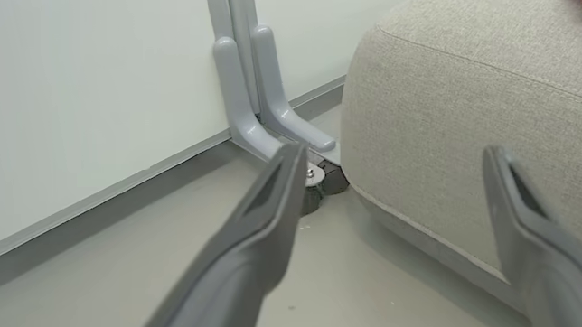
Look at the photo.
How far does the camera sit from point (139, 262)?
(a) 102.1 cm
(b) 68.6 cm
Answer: b
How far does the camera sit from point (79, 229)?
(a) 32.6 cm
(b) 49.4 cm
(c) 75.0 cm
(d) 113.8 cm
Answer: c
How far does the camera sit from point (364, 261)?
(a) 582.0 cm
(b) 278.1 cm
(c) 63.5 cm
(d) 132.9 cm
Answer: c
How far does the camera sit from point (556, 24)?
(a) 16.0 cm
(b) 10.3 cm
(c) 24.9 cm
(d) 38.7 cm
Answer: d
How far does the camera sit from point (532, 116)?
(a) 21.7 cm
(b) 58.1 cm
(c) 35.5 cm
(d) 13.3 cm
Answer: c
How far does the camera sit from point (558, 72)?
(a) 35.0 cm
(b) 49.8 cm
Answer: a
